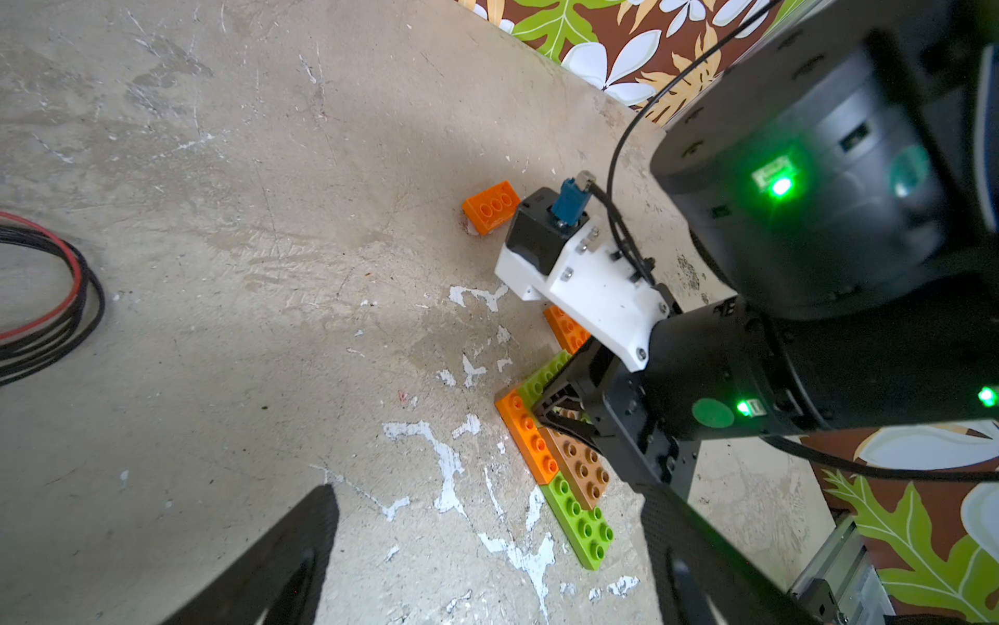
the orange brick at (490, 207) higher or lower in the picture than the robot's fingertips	Higher.
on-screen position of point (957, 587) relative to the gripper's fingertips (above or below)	Below.
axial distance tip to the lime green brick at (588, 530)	10cm.
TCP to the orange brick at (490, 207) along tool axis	26cm.
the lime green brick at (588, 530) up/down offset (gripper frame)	Down by 16cm.
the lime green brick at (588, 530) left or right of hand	Right.
